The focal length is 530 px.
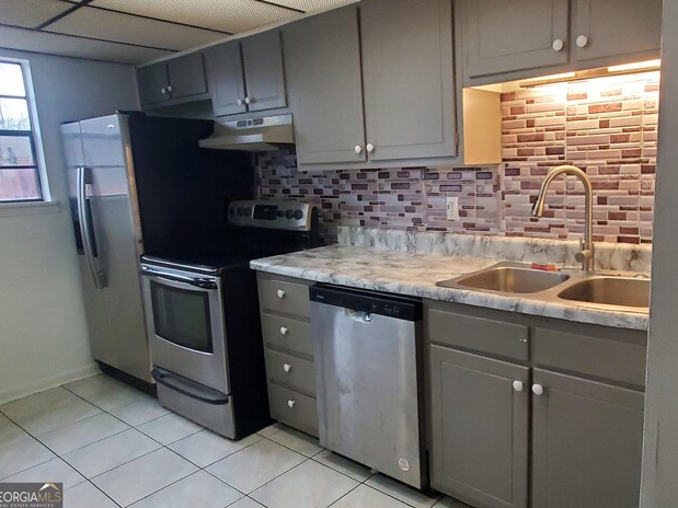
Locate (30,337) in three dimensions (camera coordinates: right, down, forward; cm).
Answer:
(-194, 53, 332)

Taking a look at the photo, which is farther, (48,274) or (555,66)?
(48,274)

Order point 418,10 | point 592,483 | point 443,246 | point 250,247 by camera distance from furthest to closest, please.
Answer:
1. point 250,247
2. point 443,246
3. point 418,10
4. point 592,483

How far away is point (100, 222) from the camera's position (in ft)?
10.4

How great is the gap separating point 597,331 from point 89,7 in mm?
2431

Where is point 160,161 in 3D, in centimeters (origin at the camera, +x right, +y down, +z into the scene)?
(-100, -52, 296)

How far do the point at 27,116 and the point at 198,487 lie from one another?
8.14 feet

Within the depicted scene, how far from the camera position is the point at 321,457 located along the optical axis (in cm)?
244

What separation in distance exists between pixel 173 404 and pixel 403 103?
6.65 ft

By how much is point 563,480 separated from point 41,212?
3176 mm

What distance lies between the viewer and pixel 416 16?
84.2 inches

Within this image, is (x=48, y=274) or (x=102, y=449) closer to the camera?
(x=102, y=449)

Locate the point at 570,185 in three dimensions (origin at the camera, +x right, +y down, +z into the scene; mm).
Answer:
(942, -279, 2161)

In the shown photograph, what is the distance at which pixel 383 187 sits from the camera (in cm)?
282

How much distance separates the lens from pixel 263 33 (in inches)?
109

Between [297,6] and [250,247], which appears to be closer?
[297,6]

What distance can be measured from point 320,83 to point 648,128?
4.66ft

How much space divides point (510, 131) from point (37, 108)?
279 cm

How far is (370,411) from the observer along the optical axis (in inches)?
85.4

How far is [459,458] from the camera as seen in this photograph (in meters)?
1.94

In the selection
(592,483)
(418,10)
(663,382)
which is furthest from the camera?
(418,10)

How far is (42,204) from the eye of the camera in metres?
3.28

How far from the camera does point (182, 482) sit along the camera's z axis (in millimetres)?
2297
